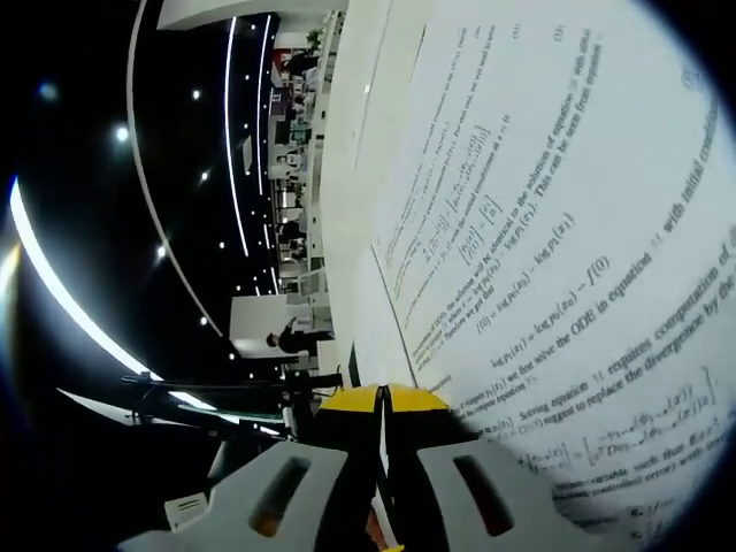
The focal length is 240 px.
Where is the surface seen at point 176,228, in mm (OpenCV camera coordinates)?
(-3016, -787, 2650)

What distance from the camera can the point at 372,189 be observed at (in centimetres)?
20.0

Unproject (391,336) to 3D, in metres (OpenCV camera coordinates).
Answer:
(0.008, 0.033, 0.143)

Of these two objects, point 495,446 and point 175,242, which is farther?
point 175,242

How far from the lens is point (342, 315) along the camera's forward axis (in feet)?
1.414

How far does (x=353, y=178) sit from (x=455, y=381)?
0.257m

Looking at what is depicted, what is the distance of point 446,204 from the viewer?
8.0cm

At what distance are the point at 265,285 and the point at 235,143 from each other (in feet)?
11.290

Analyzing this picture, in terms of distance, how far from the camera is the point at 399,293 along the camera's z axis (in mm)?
125

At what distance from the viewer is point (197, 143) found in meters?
2.708

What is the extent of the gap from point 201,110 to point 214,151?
0.900 m

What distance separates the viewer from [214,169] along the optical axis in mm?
3412

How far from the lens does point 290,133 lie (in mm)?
4392

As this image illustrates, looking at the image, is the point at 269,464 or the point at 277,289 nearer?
the point at 269,464

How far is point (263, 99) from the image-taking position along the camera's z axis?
14.313 ft

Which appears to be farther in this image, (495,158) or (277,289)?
(277,289)

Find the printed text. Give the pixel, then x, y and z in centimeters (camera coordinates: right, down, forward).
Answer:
(552, 230), at (3.7, -1.1, 4.1)

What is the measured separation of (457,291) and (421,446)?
53 millimetres
